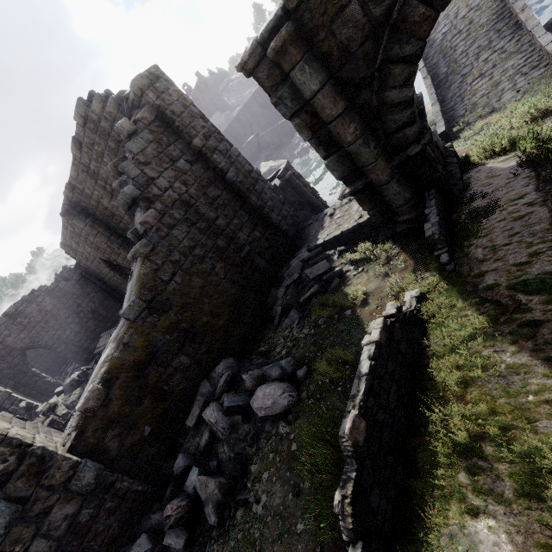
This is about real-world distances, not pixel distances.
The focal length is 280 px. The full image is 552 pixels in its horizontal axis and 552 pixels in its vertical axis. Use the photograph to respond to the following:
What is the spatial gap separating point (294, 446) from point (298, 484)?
0.59 m

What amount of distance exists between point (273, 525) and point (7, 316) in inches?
971

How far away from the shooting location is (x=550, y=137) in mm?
5641

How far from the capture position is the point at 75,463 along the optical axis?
516 cm

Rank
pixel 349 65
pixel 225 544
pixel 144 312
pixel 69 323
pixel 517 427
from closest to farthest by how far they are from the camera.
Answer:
pixel 517 427 < pixel 225 544 < pixel 349 65 < pixel 144 312 < pixel 69 323

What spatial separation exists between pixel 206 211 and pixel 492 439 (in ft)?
27.8

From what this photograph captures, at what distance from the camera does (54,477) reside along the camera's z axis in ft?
16.2

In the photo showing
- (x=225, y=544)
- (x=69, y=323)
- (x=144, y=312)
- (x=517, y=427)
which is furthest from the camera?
(x=69, y=323)

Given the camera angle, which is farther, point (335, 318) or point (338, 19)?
point (335, 318)

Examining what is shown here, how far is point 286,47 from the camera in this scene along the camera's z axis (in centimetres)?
516

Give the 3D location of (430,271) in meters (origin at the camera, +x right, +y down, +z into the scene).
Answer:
(3.03, -0.09, 5.39)

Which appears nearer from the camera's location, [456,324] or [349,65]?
[456,324]

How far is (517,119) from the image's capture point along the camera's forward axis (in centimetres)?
770

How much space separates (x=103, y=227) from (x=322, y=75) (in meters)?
14.6

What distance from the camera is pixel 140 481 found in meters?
5.84

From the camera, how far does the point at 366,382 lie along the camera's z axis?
11.6ft

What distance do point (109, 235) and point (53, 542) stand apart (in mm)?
14159

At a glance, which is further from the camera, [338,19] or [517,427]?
[338,19]

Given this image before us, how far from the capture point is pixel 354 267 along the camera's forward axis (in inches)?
308

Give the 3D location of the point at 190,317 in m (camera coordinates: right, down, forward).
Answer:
(-2.38, 1.16, 7.66)

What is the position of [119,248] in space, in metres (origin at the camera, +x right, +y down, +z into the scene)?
(-9.21, -1.60, 16.23)

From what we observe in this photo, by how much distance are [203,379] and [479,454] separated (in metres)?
6.08

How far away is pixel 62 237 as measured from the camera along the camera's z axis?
18.7 metres
